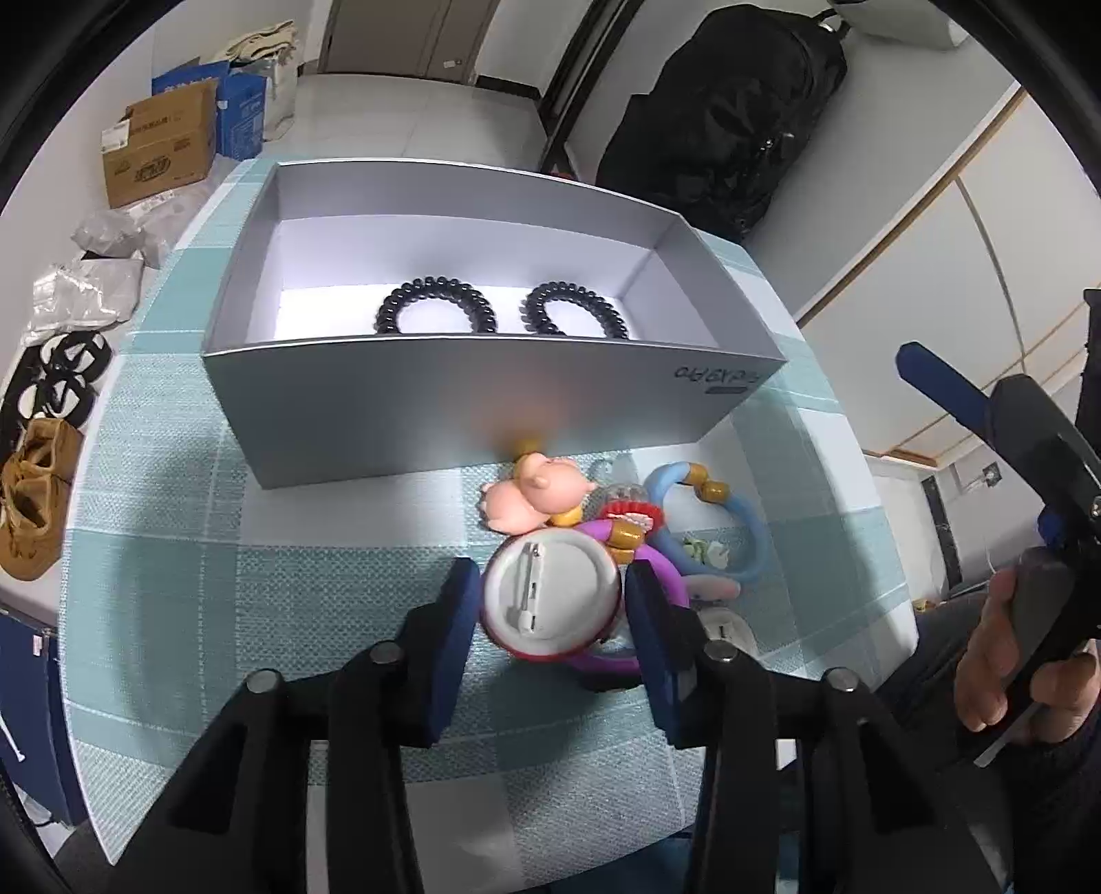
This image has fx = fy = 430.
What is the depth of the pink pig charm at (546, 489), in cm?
13.7
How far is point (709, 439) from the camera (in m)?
0.196
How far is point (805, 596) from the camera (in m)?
0.173
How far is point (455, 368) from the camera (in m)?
0.094
